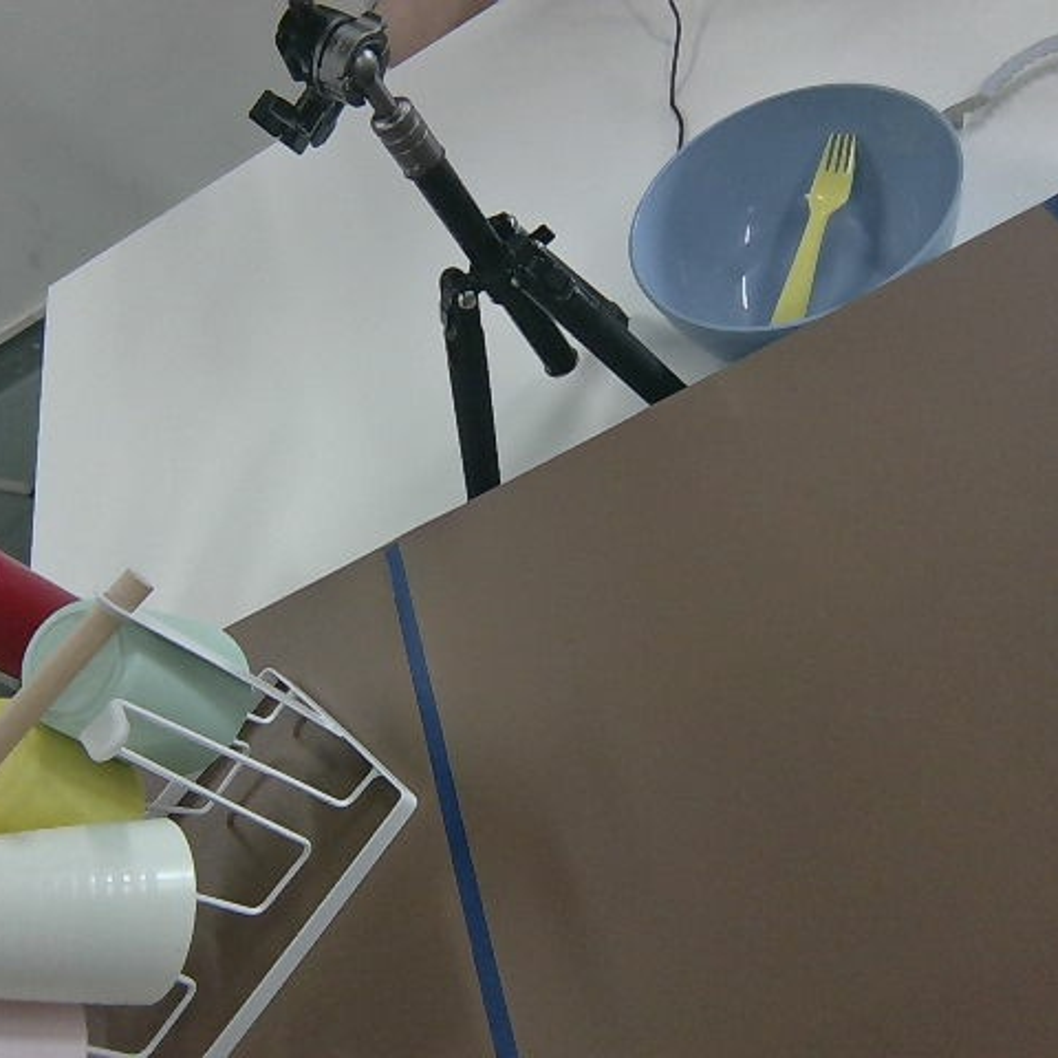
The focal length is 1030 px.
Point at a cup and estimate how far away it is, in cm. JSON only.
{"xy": [67, 913], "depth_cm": 39.5}
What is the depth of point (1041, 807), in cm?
39.0
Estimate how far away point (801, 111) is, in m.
0.652
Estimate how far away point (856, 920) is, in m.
0.399
